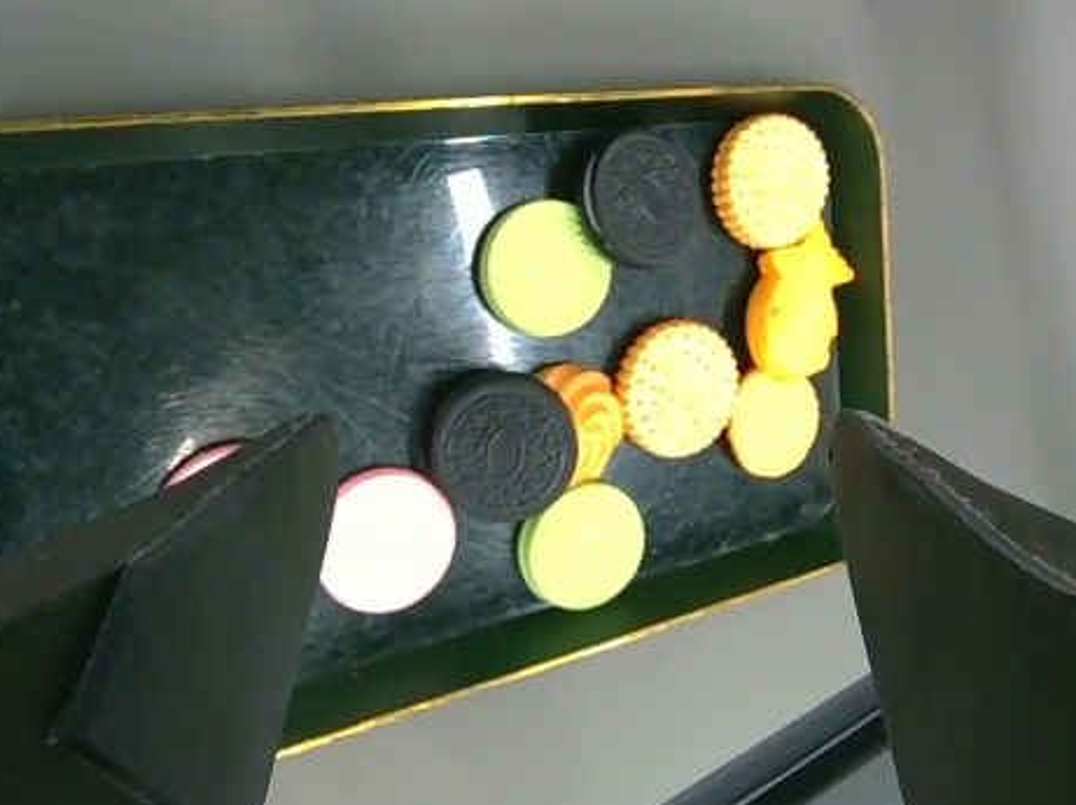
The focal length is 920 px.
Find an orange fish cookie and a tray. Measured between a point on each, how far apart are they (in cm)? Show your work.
Orange fish cookie: pixel (587, 388), depth ≈ 30.3 cm
Tray: pixel (108, 295), depth ≈ 24.9 cm
Difference across the image ≈ 13.5 cm
Depth difference = 30.3 - 24.9 = 5.4 cm
Total distance = √(difference across the image² + depth difference²) = √(13.5² + 5.4²) = 14.5 cm
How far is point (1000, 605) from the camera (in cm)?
8.9
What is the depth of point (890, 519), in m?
0.121
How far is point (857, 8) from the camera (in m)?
0.357
